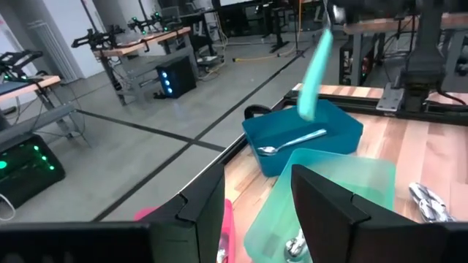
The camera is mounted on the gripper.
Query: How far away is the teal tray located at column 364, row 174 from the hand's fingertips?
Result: 0.433 m
